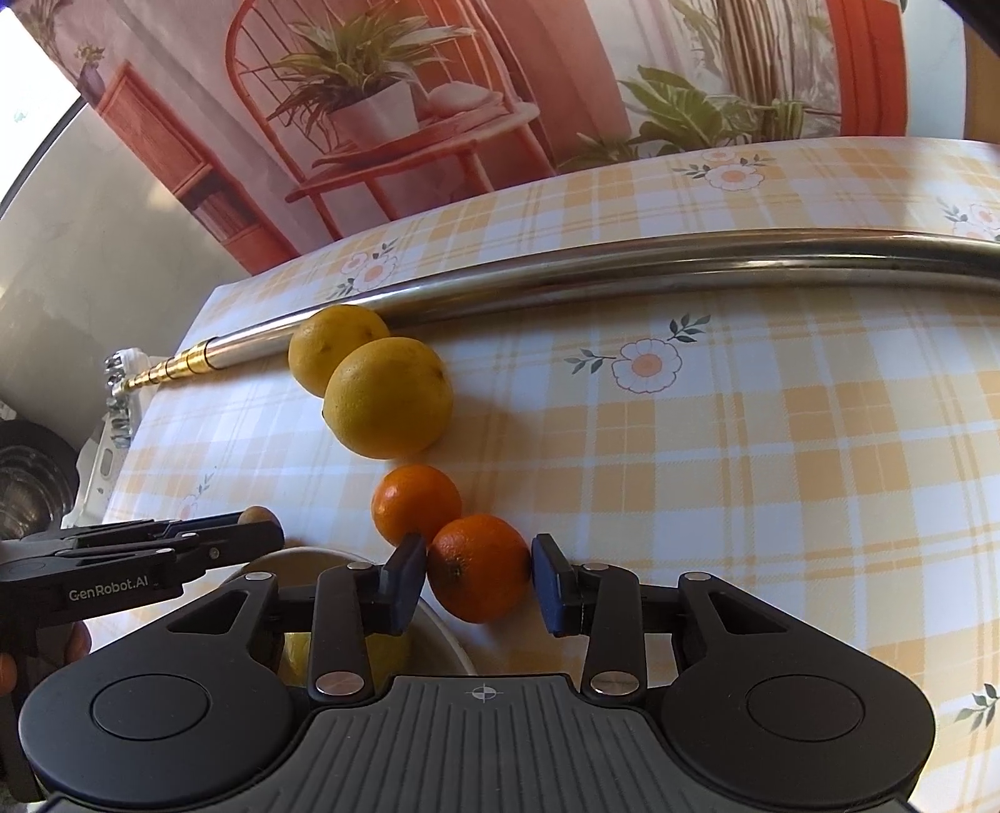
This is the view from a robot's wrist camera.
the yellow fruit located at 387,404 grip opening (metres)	0.06
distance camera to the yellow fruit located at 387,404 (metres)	0.19
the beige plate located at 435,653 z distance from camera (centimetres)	15
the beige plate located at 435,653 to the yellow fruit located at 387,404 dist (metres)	0.10
